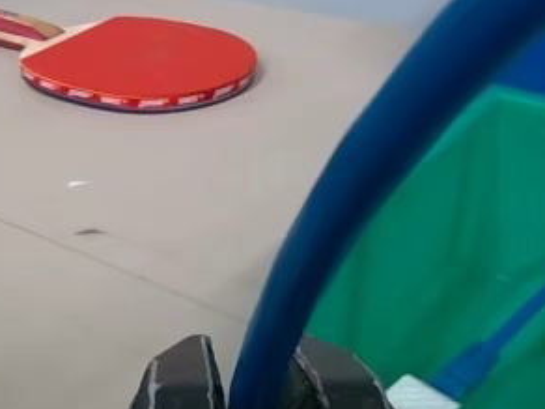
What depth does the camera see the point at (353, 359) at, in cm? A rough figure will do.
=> I'd estimate 8 cm.
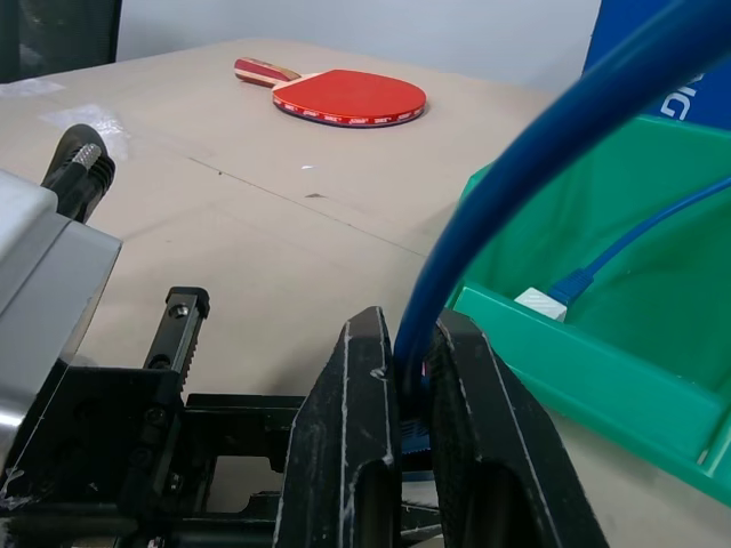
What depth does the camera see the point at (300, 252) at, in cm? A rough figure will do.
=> I'd estimate 26 cm.
